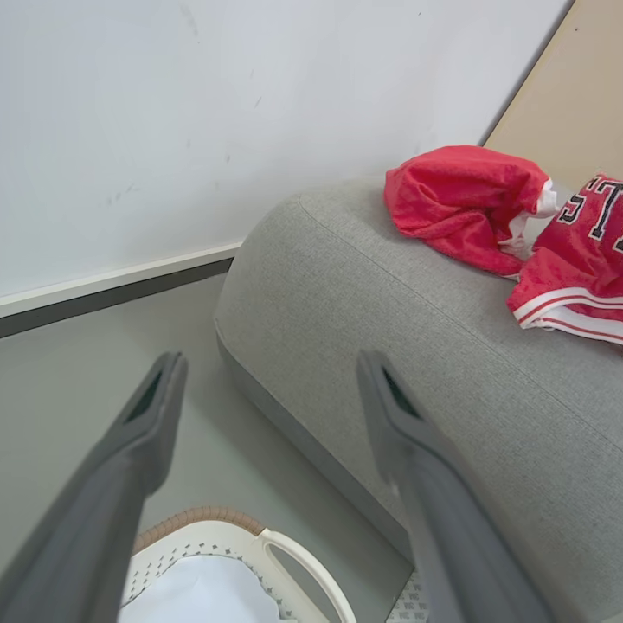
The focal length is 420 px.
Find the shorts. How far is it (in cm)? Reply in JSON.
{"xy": [457, 203], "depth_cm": 44.6}
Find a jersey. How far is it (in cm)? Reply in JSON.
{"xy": [603, 221], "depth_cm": 38.2}
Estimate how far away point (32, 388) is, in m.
0.570
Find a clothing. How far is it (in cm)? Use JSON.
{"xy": [582, 285], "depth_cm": 38.8}
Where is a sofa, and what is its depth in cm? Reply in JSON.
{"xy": [459, 398], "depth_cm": 40.4}
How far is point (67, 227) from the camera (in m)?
0.572
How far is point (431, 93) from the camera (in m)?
1.045
